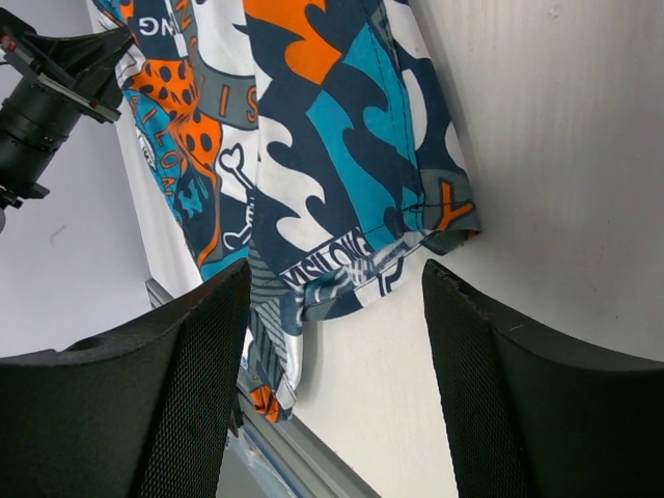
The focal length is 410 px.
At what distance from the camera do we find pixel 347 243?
0.187 meters

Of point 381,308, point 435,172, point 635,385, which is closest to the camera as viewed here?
point 635,385

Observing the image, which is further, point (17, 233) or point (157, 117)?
point (17, 233)

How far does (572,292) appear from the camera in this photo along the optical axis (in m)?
0.123

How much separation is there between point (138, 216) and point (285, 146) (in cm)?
60.9

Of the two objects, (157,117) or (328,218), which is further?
(157,117)

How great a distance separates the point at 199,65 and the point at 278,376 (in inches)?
8.27

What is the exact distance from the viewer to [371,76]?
15.2 cm

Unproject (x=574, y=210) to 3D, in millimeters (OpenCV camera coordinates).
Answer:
(70, -13, 118)

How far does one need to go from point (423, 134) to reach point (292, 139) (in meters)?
0.067

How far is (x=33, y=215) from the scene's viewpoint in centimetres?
62.3

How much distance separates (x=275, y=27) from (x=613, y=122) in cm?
13.2

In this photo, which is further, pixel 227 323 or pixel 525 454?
pixel 227 323

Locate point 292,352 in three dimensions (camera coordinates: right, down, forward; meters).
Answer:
(-0.030, 0.062, 0.251)

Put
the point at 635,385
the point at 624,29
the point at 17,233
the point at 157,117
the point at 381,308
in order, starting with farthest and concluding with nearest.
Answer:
the point at 17,233
the point at 157,117
the point at 381,308
the point at 624,29
the point at 635,385

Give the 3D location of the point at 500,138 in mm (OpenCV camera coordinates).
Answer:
(53, -38, 131)

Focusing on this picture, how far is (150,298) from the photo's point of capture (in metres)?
0.744

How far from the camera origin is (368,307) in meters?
0.207

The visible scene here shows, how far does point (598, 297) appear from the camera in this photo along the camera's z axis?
118 millimetres

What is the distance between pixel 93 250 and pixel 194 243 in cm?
44.7

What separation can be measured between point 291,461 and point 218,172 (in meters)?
0.245

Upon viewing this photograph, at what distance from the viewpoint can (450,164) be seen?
140 mm

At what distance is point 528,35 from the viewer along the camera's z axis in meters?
0.117
